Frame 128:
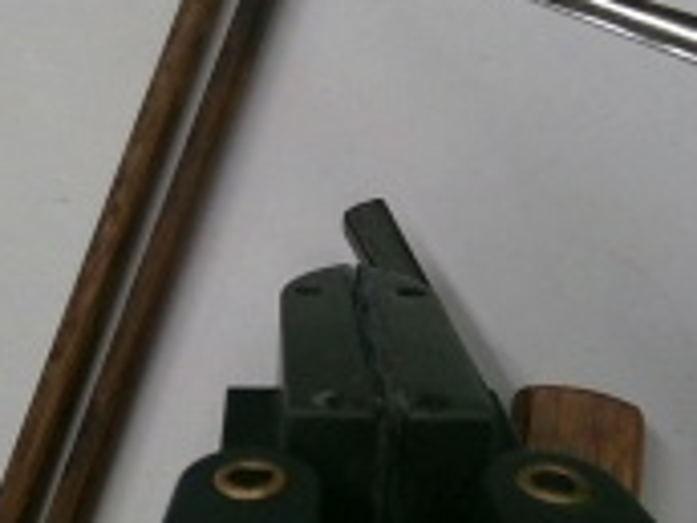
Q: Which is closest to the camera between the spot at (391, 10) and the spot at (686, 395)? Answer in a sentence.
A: The spot at (686, 395) is closer.
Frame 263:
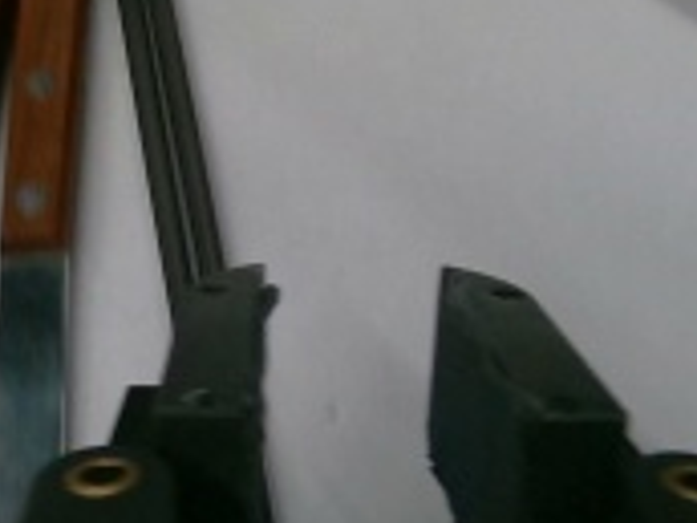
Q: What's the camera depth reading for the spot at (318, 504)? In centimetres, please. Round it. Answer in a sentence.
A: The spot at (318, 504) sits about 14cm away.
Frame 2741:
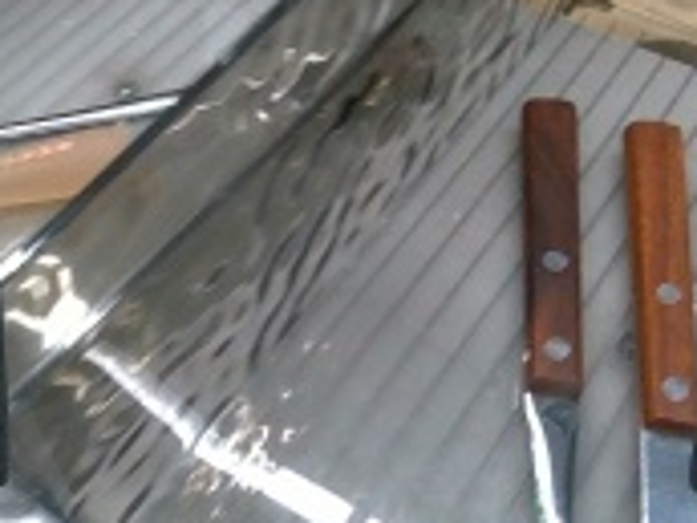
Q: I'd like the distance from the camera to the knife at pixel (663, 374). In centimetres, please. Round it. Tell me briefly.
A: Estimated at 22cm.
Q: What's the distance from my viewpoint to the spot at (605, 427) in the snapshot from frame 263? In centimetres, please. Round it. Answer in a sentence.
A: It's about 7cm away.
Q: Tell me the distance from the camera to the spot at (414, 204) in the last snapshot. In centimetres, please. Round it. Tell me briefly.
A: 26cm.
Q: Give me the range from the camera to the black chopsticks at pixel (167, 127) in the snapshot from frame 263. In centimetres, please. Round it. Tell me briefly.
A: Roughly 17cm.
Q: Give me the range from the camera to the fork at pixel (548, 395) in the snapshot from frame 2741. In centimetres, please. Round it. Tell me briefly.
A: 22cm or so.
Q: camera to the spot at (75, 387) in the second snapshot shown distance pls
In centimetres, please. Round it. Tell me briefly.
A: 15cm or so.
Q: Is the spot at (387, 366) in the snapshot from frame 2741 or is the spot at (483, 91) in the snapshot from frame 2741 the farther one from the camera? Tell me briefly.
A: Farther: the spot at (483, 91) in the snapshot from frame 2741
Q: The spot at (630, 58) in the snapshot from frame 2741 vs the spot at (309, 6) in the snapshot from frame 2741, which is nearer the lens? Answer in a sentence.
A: That's the spot at (309, 6) in the snapshot from frame 2741.
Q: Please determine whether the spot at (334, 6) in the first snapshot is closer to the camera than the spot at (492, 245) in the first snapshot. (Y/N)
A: N
